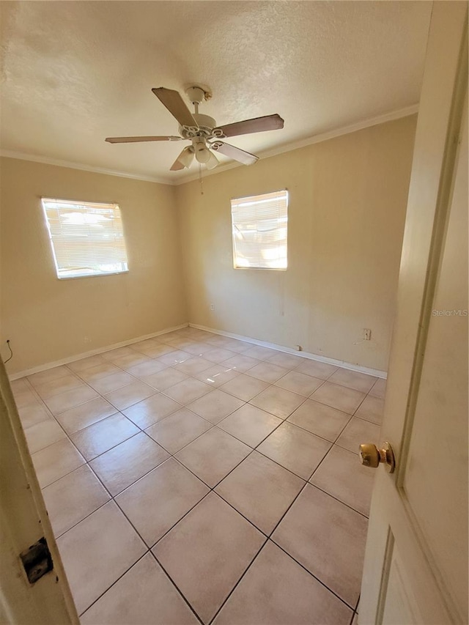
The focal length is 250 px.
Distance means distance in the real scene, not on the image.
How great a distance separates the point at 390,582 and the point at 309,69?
2472 millimetres

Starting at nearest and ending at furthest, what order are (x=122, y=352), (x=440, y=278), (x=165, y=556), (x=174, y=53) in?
(x=440, y=278), (x=165, y=556), (x=174, y=53), (x=122, y=352)

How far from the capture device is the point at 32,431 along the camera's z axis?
2053 millimetres

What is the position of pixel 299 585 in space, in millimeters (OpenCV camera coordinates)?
(275, 1158, 1065)

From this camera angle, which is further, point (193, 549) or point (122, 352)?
point (122, 352)

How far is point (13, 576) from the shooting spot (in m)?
0.36

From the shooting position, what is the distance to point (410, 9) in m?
1.26

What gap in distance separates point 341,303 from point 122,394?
8.30 ft

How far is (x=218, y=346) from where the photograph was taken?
376 cm

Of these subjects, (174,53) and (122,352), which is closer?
(174,53)

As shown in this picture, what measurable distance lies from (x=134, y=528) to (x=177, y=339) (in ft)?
9.58

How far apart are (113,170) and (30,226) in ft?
4.28

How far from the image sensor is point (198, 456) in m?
1.75

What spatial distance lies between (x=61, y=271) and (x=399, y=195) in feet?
12.7

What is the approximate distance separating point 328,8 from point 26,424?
3.45 m

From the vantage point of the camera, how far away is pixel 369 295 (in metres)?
2.60

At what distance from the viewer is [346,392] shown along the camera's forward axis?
2439mm

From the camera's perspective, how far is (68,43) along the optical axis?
139 cm

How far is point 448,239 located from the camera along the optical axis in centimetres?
40

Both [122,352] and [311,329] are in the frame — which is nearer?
[311,329]

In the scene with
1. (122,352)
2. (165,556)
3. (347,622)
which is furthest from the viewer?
(122,352)

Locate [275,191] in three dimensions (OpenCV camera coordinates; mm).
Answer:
(494, -1468, 3053)

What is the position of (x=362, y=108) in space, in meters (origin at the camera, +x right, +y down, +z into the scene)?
(1.09, -1.74, 2.14)
